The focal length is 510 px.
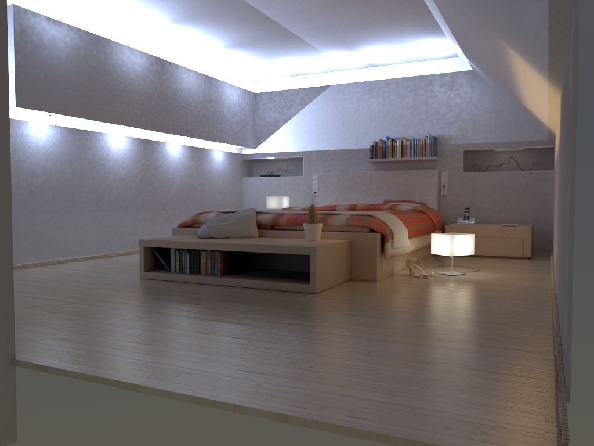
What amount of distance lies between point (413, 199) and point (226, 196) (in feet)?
8.72

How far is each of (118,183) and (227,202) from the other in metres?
2.11

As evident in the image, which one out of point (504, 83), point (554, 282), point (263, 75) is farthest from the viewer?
point (263, 75)

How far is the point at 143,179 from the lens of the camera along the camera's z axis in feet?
19.4

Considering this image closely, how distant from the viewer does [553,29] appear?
2.07 m

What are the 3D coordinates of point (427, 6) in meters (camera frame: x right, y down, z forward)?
(1.20, -1.98, 4.70)

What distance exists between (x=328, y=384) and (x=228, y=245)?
6.70ft

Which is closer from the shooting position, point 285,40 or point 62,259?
point 62,259

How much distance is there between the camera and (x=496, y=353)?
2027mm

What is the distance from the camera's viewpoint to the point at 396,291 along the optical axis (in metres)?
3.41

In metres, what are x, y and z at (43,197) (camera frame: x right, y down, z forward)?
(-2.34, -0.24, 4.74)

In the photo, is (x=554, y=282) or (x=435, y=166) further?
(x=435, y=166)

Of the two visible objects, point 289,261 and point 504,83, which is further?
point 504,83

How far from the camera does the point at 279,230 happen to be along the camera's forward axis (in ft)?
14.0

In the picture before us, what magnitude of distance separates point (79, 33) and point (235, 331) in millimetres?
3745

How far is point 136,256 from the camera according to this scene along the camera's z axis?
5563mm

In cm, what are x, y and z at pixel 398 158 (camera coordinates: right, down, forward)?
(129, -82, 655)

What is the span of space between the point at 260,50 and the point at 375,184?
2.25 m

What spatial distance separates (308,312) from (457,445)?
5.08 ft

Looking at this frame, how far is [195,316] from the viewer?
8.80 feet

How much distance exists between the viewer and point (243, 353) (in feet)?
6.71

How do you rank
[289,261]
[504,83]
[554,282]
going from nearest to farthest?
[554,282]
[289,261]
[504,83]

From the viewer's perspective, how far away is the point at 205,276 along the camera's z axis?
3711mm
